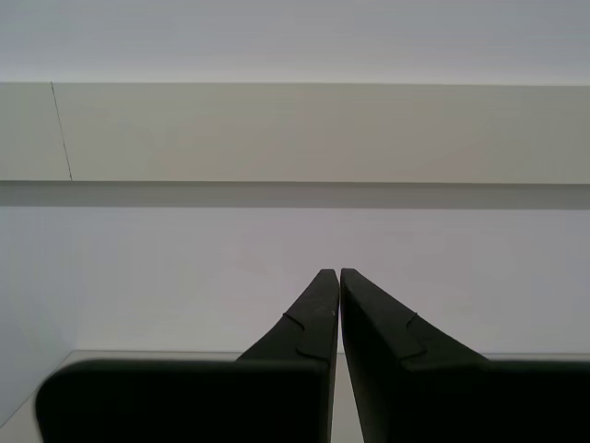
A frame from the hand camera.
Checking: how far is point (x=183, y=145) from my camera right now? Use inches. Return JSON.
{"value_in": 17.1}
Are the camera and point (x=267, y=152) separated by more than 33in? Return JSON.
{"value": false}
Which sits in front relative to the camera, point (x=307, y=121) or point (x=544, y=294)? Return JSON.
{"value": "point (x=307, y=121)"}
